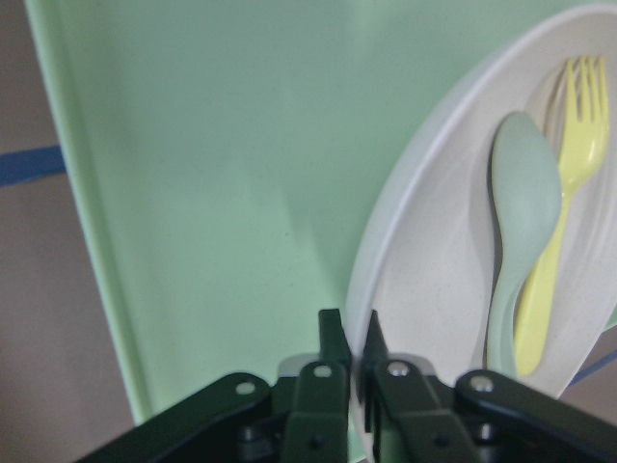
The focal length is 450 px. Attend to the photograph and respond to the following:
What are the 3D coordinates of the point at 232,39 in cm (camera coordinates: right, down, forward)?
(-3.0, -6.9, 16.2)

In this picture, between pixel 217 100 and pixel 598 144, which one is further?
pixel 598 144

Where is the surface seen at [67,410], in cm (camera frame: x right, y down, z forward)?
(-9.7, 7.0, 17.4)

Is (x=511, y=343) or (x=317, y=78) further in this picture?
(x=511, y=343)

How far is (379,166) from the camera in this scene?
0.205m

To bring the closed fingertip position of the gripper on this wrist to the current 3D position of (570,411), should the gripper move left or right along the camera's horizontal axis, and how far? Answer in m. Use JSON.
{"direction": "right", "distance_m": 0.043}

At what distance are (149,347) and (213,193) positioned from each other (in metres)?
0.067

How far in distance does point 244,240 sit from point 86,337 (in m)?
0.069

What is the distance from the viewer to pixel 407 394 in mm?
102

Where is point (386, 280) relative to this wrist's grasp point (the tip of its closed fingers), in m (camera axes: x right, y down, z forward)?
(0.016, -0.019, 0.018)

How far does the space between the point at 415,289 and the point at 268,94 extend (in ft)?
0.323

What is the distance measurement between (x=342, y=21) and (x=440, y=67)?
0.055 meters

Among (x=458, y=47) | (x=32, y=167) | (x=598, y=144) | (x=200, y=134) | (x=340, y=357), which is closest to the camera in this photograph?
(x=340, y=357)

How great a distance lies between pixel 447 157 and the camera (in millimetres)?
170

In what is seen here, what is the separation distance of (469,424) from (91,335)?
0.138 metres

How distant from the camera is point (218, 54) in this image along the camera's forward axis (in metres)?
0.161

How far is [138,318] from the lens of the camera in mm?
175

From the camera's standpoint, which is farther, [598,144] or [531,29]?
[598,144]

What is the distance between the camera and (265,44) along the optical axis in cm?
16.8

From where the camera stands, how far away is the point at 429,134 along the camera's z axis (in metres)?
0.141

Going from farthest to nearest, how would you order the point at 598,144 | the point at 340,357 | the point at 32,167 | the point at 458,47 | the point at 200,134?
the point at 458,47, the point at 598,144, the point at 200,134, the point at 32,167, the point at 340,357

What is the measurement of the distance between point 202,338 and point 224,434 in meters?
0.097

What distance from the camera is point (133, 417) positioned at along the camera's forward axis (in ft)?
0.617

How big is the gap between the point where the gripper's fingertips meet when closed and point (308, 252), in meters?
0.053

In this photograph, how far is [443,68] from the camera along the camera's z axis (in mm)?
207

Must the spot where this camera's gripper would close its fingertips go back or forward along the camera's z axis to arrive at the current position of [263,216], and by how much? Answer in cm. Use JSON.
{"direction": "forward", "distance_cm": 2.7}

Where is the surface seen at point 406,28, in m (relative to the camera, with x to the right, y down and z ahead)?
(0.038, -0.086, 0.192)
